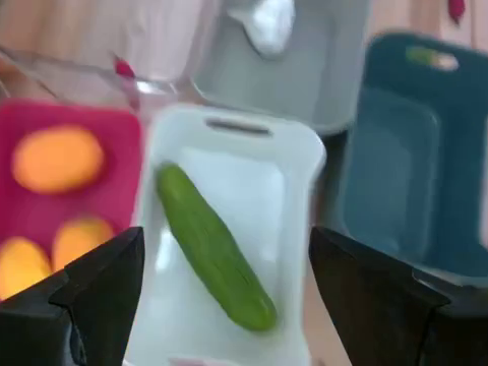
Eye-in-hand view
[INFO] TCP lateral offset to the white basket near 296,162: Right 7.8cm
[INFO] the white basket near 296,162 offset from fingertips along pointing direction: 19.1cm
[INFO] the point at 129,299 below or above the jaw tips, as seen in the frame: Below
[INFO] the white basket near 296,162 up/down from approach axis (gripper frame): Down 2.5cm
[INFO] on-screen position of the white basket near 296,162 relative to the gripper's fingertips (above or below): Above
